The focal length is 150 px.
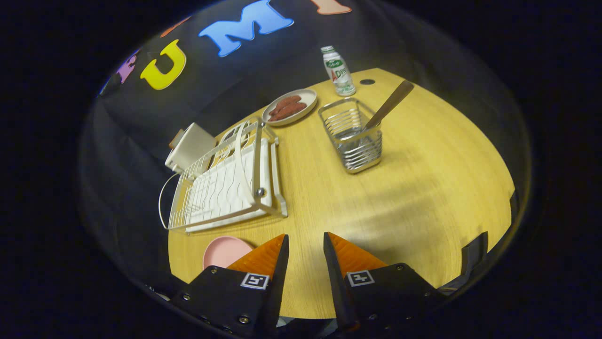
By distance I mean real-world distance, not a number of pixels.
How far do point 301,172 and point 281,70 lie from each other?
1.594 feet

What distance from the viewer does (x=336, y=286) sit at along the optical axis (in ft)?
0.221

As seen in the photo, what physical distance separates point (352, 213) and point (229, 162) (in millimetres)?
405

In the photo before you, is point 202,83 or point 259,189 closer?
point 259,189

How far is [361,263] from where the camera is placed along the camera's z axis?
83 mm

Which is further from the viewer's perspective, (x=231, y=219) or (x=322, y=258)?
(x=231, y=219)

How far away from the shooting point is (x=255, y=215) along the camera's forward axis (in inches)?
11.05

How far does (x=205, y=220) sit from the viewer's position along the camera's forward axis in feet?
0.854

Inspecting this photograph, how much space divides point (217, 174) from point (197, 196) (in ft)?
0.411

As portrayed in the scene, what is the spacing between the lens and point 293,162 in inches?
13.20

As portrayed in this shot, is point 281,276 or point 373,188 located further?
point 373,188

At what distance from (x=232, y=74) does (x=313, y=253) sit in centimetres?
69.5

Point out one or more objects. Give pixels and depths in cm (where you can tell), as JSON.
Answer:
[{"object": "wooden table", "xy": [423, 188], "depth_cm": 18.6}, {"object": "small white bottle", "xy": [338, 71], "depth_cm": 31.0}, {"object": "pink plate", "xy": [225, 251], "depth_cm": 26.7}, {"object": "wire basket", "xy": [352, 136]}, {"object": "spoon", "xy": [388, 106], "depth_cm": 13.7}, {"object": "white dish rack", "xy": [228, 186], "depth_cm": 38.7}]

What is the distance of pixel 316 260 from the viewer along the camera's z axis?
0.204 m

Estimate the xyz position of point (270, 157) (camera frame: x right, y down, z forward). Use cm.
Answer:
(-8.6, -4.8, 35.9)

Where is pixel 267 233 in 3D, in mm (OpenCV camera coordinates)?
(-73, 124, 265)

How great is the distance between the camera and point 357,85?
40.9 cm

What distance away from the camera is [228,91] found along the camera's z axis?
482mm
